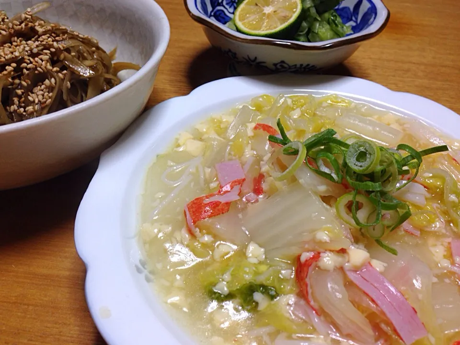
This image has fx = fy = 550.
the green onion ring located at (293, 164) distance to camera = 27 cm.
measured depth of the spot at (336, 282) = 25 cm.
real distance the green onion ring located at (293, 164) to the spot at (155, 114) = 10 cm.
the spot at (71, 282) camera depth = 27 cm.
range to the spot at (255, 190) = 29 cm.
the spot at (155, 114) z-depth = 32 cm.
